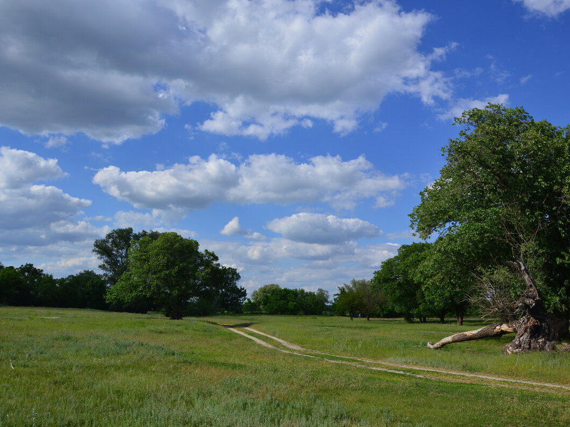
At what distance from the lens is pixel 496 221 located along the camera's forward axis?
23.0 meters

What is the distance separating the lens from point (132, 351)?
61.5ft

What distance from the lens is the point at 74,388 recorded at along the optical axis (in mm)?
11219

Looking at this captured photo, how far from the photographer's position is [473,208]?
2469cm

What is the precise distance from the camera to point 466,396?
432 inches

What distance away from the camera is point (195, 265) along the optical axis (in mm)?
55523

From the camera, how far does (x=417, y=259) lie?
47948 millimetres

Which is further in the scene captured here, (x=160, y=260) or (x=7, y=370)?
(x=160, y=260)

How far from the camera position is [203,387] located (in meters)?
11.8

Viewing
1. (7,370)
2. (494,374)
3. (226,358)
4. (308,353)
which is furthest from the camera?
(308,353)

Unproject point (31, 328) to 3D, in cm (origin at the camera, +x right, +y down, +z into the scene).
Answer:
(-1869, 852, 2827)

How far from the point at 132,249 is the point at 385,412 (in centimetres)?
5405

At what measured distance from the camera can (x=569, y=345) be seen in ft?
66.4

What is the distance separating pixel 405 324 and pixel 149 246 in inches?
1603

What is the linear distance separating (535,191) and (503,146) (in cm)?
330

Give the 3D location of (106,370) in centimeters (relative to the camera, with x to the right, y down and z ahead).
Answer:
(-650, 575, 1396)

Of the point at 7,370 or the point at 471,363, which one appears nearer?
the point at 7,370

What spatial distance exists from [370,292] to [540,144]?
2247 inches

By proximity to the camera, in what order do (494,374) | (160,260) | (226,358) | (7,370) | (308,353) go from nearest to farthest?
(7,370), (494,374), (226,358), (308,353), (160,260)

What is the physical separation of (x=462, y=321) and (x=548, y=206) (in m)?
35.7

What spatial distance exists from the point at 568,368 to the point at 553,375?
4.12 ft

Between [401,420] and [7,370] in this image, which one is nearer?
[401,420]

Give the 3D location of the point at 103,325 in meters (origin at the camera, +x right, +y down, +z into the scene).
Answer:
(-16.91, 10.46, 35.56)
